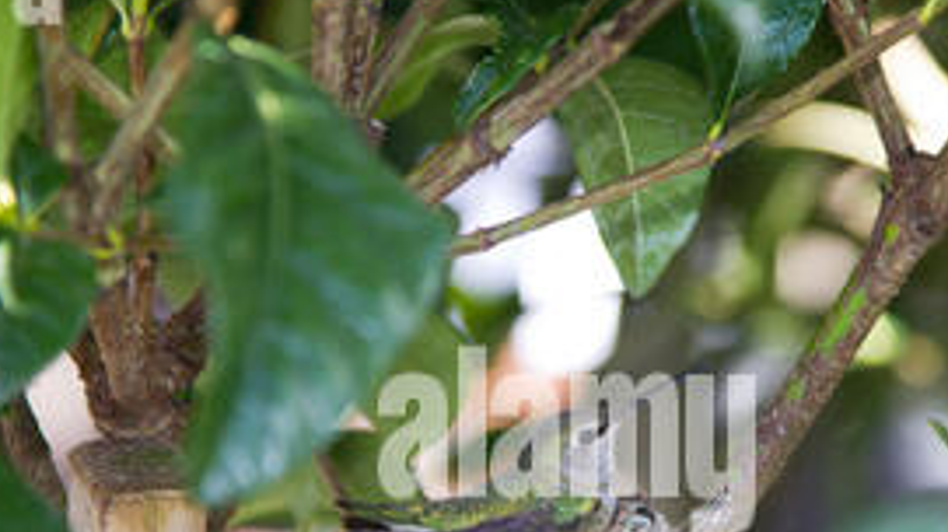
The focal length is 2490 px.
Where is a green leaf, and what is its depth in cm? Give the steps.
Location: (288, 264)
Endpoints: (278, 54), (295, 467)
Size in the image = sqrt((295 - 278)^2 + (467 - 54)^2) = 413 px
True size ≈ 8.8 cm
Depth = focal length * true size / size in the image = 2490 * 8.8 / 413 = 53.1 cm
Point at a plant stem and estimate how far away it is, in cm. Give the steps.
Location: (694, 152)
Endpoints: (453, 253), (921, 26)
Size in the image = sqrt((921 - 453)^2 + (253 - 26)^2) = 520 px
True size ≈ 15.2 cm
Depth = focal length * true size / size in the image = 2490 * 15.2 / 520 = 72.8 cm
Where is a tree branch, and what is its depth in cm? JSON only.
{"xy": [540, 96], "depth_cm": 69.0}
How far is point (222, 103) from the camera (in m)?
0.559
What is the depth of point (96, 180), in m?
0.605
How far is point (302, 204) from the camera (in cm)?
54.1
